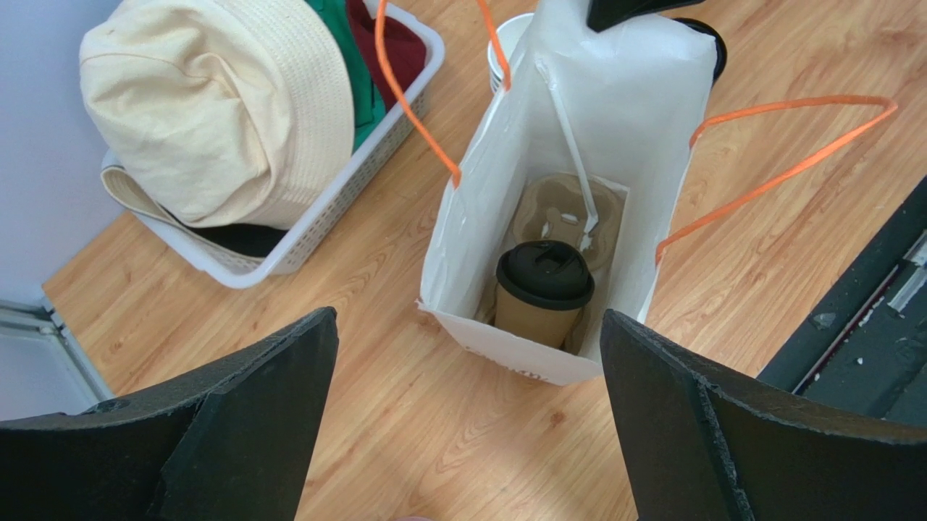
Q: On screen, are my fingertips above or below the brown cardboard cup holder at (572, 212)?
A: Below
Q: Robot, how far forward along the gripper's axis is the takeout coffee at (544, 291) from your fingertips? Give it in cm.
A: ~15.4 cm
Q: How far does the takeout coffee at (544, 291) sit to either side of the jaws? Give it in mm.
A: Right 62 mm
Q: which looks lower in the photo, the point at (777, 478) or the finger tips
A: The point at (777, 478)
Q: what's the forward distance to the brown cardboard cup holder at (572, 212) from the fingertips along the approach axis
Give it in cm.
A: ~26.6 cm
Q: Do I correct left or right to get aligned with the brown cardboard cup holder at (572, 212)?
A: Right
